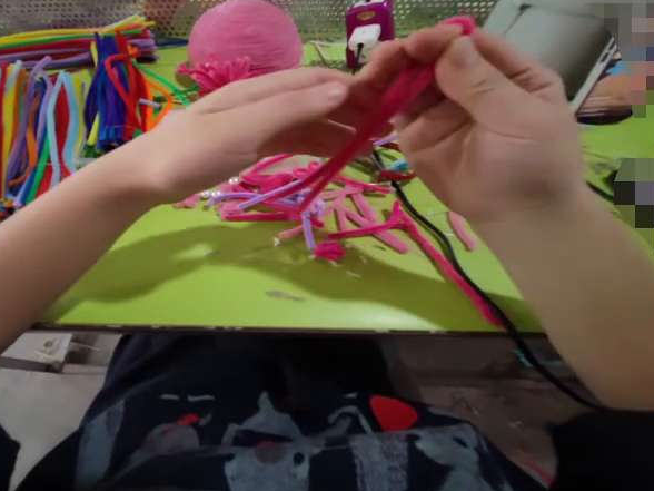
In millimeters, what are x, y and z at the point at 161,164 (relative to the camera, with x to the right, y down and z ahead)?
(-72, -47, 137)

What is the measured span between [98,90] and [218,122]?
358mm

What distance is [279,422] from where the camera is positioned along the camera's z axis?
0.953ft

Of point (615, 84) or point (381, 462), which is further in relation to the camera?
point (615, 84)

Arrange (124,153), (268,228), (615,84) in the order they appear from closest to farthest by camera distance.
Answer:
1. (124,153)
2. (268,228)
3. (615,84)

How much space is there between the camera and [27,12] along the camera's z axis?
1.551 feet

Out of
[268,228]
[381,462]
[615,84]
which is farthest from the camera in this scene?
[615,84]

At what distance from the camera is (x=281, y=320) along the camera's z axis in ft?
0.86

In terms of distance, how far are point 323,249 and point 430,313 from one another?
95 millimetres

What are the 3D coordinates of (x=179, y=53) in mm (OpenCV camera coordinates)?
(-236, -419, 501)

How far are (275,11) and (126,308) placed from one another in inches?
18.46

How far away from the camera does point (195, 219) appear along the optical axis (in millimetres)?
300

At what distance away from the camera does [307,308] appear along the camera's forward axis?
27.2 cm

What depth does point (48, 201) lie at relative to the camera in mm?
139

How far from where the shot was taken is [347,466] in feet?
0.68

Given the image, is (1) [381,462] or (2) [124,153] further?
(1) [381,462]

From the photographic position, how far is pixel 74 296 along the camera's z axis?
0.754 feet

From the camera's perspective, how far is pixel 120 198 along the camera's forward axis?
14.6cm

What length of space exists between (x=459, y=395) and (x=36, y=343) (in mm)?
1205

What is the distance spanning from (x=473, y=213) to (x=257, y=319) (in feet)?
0.54

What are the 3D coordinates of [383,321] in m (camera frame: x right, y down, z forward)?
(0.036, 0.071, 0.278)

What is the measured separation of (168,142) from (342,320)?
204mm
